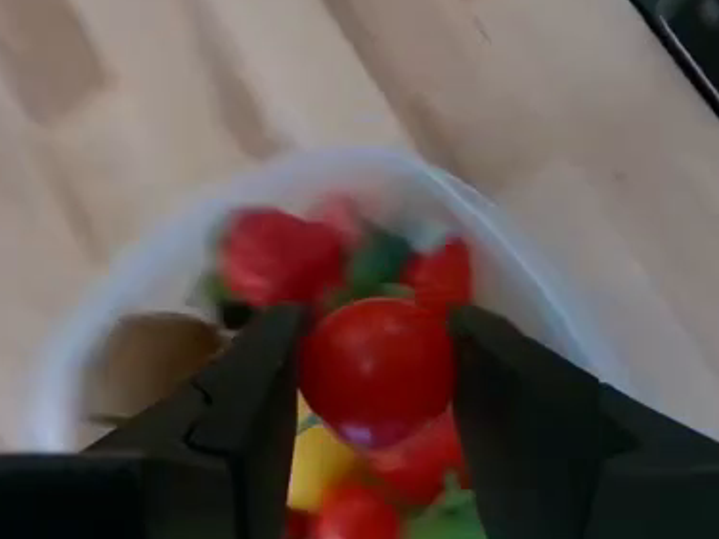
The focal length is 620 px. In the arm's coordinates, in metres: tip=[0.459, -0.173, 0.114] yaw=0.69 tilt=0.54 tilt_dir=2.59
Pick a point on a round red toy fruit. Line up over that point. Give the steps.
Round red toy fruit: pixel (375, 366)
Spot straight below the gripper: (385, 335)
Offset right in the picture: about 0.000 m
Offset up in the picture: about -0.004 m
Picture right, in the arm's axes = (cos(yaw), sin(yaw)) = (cos(0.69), sin(0.69)) = (0.771, 0.637)
Picture up, in the arm's axes = (-sin(yaw), cos(yaw)) = (-0.637, 0.771)
Move = offset right * picture right + offset up * picture up = 0.000 * (0.771, 0.637) + (-0.004) * (-0.637, 0.771) = (0.003, -0.003) m
Target = tip + move = (0.459, -0.173) + (0.003, -0.003) = (0.462, -0.176) m
Distance to move = sqrt(0.003^2 + (-0.003)^2) = 0.004 m
Lined up before the move (within 0.02 m)? 0.004 < 0.02, so yes
